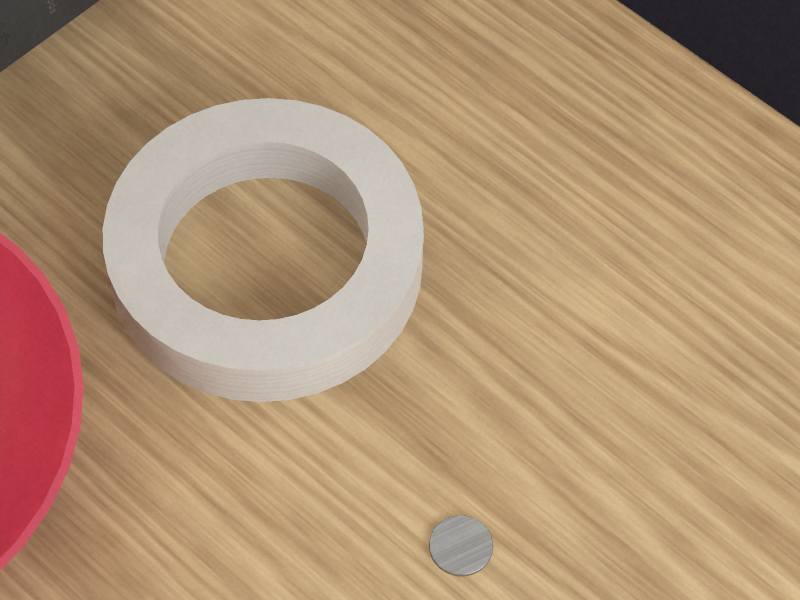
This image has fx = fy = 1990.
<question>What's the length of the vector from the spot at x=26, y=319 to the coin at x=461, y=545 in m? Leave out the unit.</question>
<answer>0.170</answer>
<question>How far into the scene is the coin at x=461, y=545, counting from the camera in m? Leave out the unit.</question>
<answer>0.681</answer>
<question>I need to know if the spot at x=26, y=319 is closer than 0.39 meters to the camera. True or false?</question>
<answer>False.</answer>
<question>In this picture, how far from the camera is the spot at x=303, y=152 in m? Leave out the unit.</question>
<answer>0.739</answer>
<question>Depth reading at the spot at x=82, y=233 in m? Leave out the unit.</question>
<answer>0.746</answer>
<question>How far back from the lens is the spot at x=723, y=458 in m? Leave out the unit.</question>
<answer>0.700</answer>
